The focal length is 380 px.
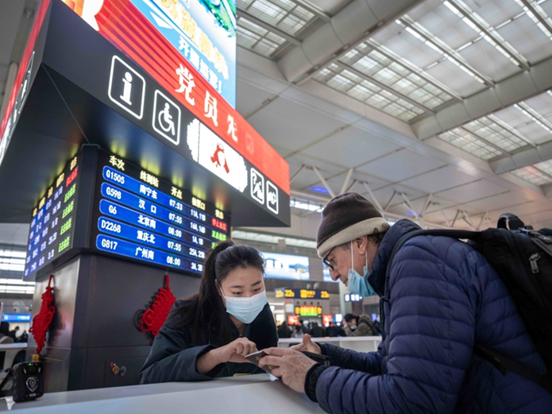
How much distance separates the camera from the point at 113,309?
3097 mm

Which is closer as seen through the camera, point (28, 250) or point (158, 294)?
point (158, 294)

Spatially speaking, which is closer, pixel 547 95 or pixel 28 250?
pixel 28 250

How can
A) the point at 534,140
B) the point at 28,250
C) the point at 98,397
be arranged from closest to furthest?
the point at 98,397 → the point at 28,250 → the point at 534,140

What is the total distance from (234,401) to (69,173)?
2.90 meters

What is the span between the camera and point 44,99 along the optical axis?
224cm

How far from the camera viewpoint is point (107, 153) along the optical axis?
122 inches

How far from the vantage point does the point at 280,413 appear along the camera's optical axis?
1064mm

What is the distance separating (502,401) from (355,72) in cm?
701

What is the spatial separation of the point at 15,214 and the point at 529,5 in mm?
8060

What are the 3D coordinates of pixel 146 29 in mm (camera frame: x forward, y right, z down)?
(2900, -975, -1341)

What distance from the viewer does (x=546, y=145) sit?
10.2m

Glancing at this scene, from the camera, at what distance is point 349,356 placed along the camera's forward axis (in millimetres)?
1526

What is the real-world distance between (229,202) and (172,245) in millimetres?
892

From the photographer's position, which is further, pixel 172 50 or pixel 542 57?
pixel 542 57

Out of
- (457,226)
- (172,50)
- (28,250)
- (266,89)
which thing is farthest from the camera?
(457,226)

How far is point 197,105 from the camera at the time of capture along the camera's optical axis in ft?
11.1

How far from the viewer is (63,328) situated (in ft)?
9.94

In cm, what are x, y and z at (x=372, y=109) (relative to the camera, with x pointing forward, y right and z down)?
(838, 211, -213)

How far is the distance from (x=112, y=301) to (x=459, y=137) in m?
9.39

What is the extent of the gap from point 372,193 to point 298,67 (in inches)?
280

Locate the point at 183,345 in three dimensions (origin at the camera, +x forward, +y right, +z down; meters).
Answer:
(1.81, -0.43, 0.65)

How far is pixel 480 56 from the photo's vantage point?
706 cm
